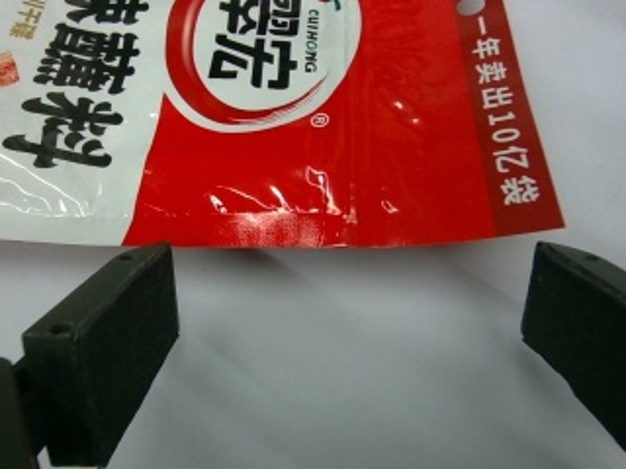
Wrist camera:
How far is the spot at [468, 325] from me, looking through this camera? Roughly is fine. The depth is 11 cm.
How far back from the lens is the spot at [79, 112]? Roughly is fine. The spot at [79, 112] sits about 12 cm away.
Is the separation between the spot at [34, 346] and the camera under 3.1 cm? No
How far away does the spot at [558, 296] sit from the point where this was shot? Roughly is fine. Roughly 8 cm from the viewpoint.
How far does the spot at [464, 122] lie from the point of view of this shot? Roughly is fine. Maybe 11 cm.
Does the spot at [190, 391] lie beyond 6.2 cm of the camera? Yes
